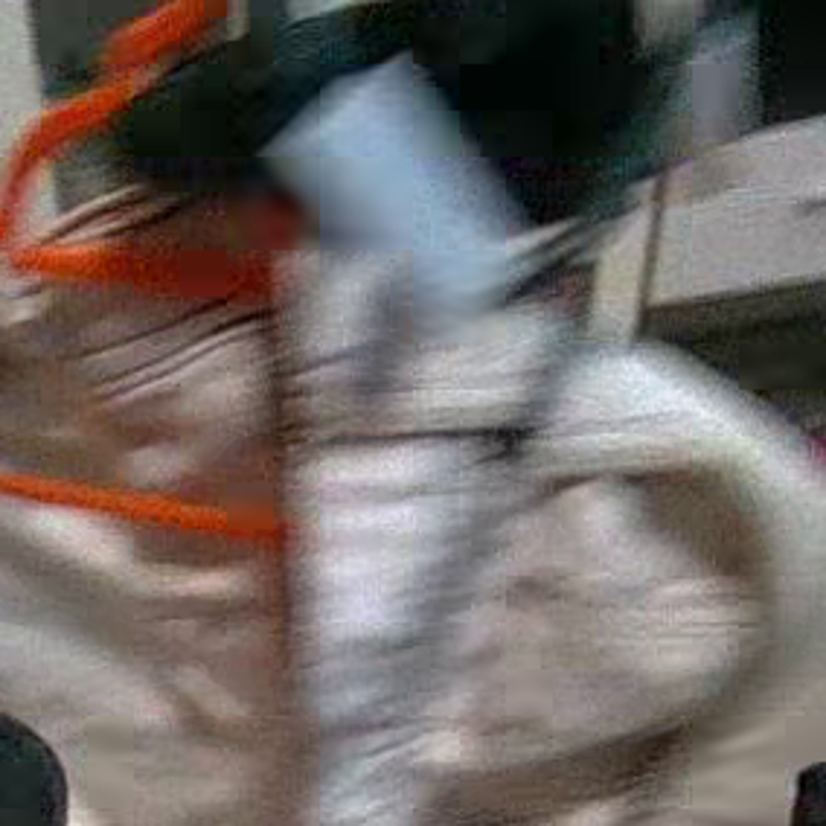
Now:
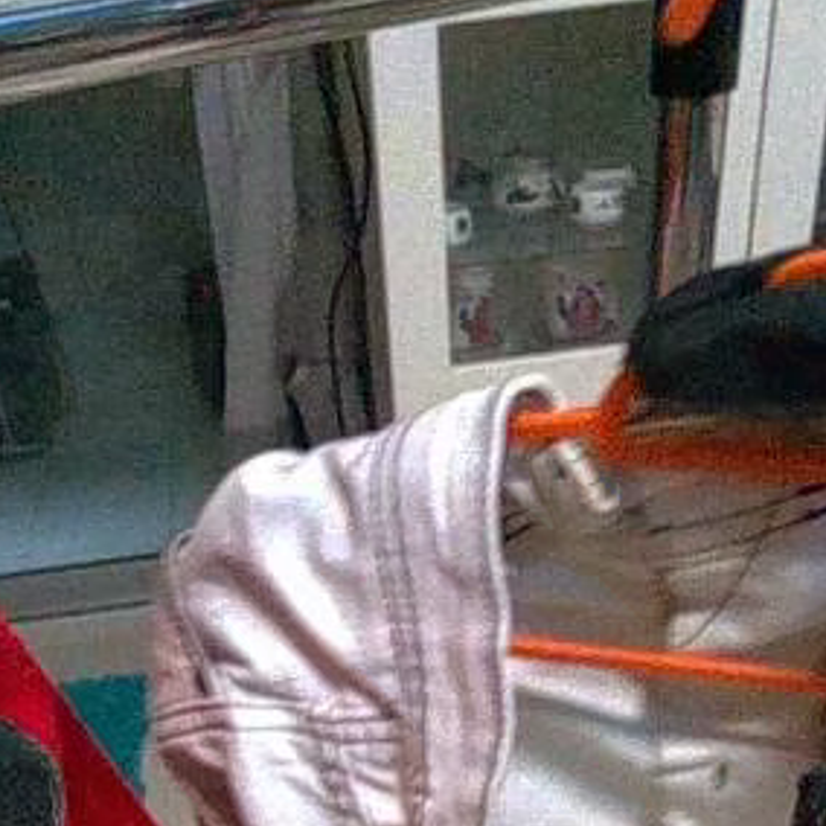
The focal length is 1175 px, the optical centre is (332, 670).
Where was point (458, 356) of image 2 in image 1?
hidden
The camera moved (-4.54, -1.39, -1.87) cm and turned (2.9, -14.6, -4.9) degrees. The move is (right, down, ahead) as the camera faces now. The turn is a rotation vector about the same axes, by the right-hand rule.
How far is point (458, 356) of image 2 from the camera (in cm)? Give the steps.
In image 1: hidden, so can't triangulate
Depth by eye ≈ 117.2 cm
